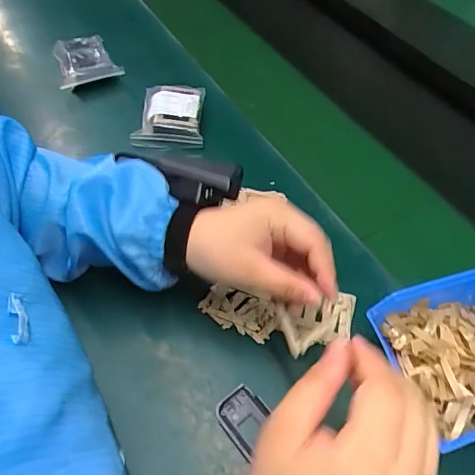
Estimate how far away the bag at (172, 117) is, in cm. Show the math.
Endpoints: (129, 138), (203, 138)
Real span ≈ 10.0 cm
Apparent span = 203 - 129 = 74 px
Focal length ≈ 440 px
Distance from the camera = focal length * real span / apparent span = 440 * 10.0 / 74 = 59.5 cm
